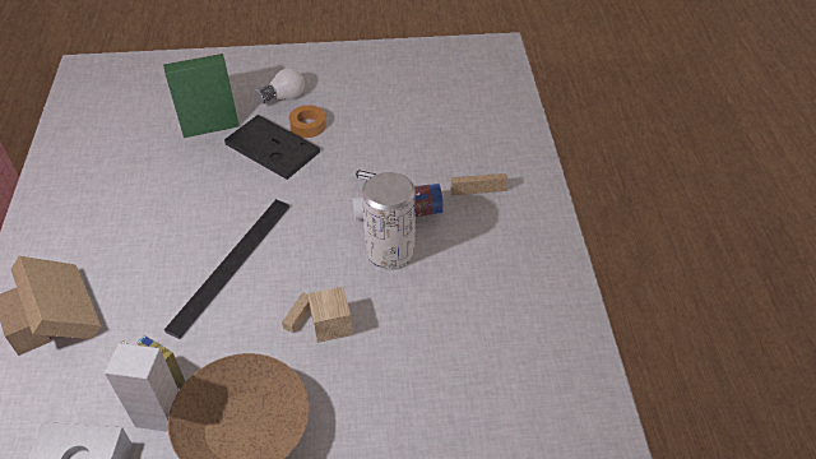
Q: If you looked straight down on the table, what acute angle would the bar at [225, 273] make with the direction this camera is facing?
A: 27°.
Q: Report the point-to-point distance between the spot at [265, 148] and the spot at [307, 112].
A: 9.9 centimetres.
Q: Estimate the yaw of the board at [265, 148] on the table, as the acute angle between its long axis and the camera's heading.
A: 53°.
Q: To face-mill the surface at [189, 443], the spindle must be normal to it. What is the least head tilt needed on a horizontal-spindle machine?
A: 48°.
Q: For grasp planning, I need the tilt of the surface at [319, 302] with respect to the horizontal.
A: 0°.
